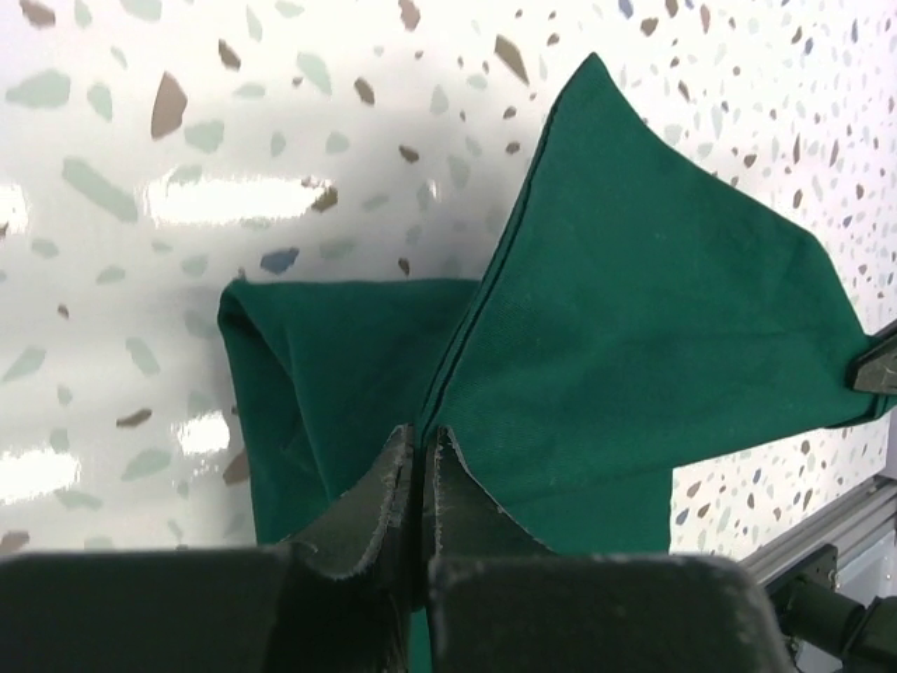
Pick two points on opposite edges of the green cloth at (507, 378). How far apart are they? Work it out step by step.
Actual span ≈ 28.3 cm
Edge pixels: (258, 535), (773, 211)
Span in pixels = √((773 - 258)² + (535 - 211)²) = 608 px
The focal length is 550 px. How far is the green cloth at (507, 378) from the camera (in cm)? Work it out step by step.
Depth = focal length × actual span / span in pixels = 550 × 28.3 / 608 = 25.6 cm
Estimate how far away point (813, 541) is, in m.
0.633
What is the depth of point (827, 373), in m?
0.240
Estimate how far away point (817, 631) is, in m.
0.563
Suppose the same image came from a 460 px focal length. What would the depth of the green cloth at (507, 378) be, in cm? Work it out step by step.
Depth = focal length × actual span / span in pixels = 460 × 28.3 / 608 = 21.4 cm
